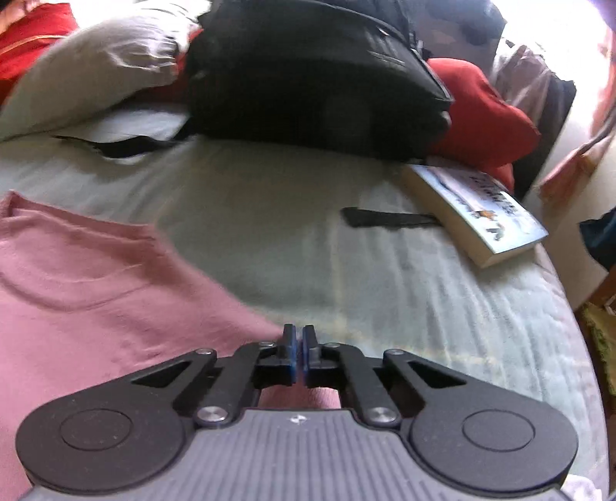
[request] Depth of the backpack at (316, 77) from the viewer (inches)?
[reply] ~9 in
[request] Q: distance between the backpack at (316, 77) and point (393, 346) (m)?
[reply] ~0.25 m
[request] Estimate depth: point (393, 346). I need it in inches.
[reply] ~7 in
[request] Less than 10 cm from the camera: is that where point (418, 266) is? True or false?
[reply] false
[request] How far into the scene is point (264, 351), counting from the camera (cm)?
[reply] ~10 cm
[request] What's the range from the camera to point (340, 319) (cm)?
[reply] ~19 cm
